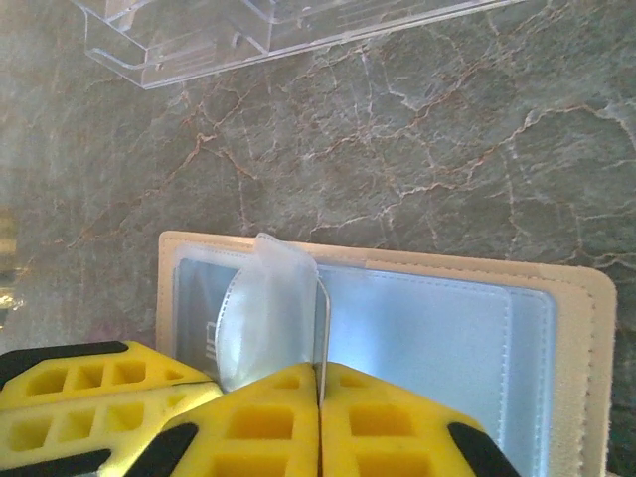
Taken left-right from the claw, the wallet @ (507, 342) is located 44 millimeters to the right.
